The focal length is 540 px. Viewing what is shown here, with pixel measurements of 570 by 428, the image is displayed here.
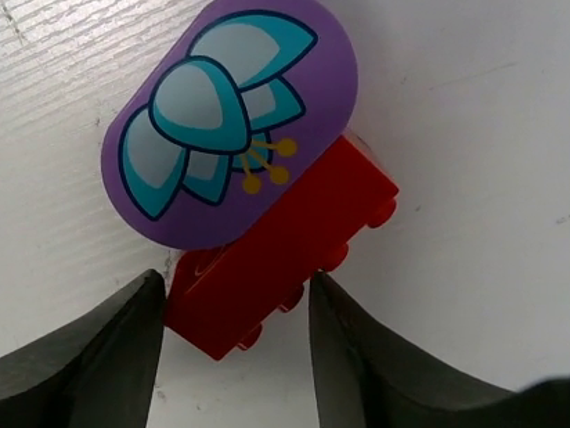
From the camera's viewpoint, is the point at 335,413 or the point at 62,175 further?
the point at 62,175

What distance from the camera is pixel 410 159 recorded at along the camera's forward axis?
0.505 feet

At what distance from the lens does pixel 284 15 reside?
0.360 ft

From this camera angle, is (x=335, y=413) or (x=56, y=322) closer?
(x=335, y=413)

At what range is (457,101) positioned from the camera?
14.8cm

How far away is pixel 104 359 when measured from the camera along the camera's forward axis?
0.299 feet

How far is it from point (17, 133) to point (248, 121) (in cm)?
7.3

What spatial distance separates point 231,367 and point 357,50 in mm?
107

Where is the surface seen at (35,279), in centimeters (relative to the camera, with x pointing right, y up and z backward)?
(-7.7, -2.0, -16.2)

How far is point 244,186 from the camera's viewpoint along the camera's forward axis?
11.8cm

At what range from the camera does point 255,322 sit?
0.451 ft

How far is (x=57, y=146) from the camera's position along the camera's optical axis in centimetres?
14.6

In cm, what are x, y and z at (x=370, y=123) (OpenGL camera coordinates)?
(2.3, 2.4, -14.9)

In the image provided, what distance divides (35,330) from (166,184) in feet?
0.286

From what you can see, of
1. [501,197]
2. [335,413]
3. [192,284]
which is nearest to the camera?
[335,413]

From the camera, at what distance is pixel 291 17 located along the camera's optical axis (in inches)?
4.31

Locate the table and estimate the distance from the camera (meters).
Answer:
[508,22], 0.141 meters

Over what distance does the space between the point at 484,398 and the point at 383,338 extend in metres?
0.032
